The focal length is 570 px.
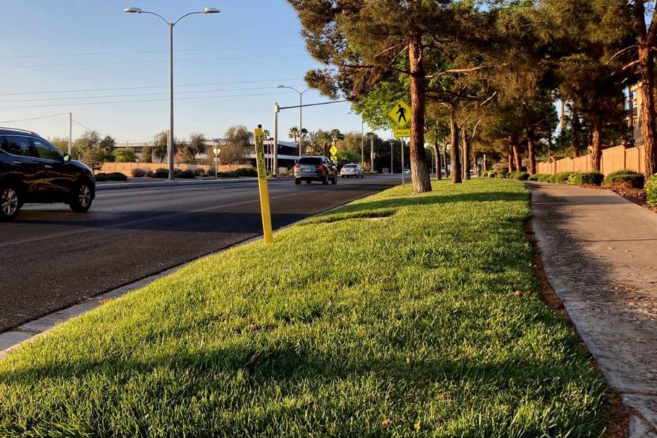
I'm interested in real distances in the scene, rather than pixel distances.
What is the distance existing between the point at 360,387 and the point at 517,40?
49.2ft

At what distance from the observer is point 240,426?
8.21 feet

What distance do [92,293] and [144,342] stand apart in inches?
99.5

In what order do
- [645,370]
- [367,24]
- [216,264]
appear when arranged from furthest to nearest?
[367,24]
[216,264]
[645,370]

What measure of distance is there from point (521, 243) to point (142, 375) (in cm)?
552

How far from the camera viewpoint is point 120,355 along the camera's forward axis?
3378mm

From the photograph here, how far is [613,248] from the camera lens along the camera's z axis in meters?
7.61

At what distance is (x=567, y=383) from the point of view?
293 centimetres

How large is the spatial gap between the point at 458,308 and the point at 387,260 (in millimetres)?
1801

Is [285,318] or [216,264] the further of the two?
[216,264]

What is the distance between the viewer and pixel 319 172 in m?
34.6

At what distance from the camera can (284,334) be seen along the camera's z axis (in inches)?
142

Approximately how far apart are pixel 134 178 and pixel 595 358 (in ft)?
184

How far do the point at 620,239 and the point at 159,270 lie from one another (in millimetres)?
6533

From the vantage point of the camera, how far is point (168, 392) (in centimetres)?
282

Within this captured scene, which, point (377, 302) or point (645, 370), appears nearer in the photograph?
point (645, 370)

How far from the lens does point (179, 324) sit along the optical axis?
12.9ft

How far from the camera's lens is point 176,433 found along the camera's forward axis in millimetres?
2488

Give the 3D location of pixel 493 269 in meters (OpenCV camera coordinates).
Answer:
(1.61, 0.50, 5.52)

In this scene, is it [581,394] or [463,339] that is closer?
[581,394]

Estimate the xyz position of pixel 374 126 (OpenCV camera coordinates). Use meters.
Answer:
(2.85, -5.72, 34.87)

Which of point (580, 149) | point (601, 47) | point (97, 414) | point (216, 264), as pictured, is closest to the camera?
point (97, 414)

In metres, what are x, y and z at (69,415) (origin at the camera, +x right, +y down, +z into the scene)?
(-1.20, 0.91, 2.66)
